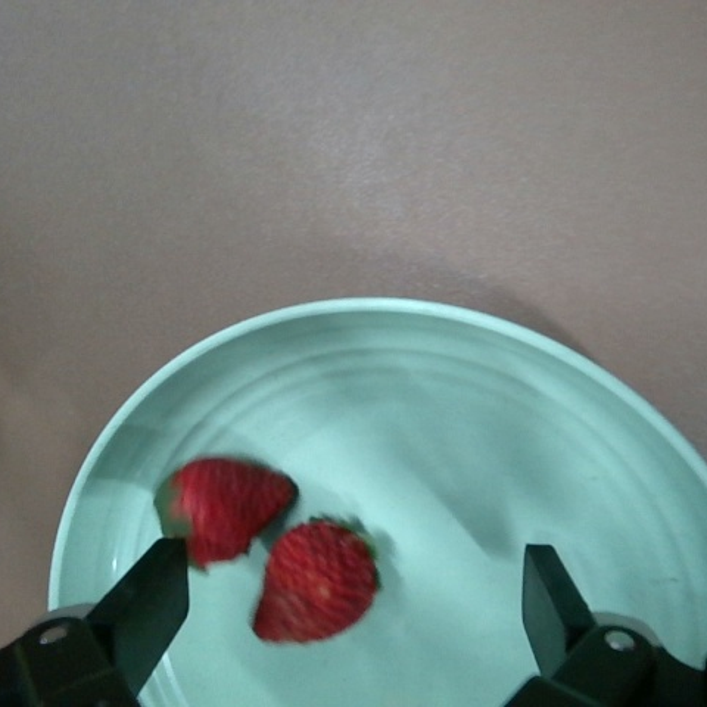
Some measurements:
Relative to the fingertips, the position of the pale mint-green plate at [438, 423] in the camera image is higher.
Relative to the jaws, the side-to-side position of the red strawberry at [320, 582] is 9 millimetres to the left.
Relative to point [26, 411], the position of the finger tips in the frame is lower.
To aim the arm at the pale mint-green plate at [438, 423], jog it 24 millimetres to the right and 44 millimetres up.
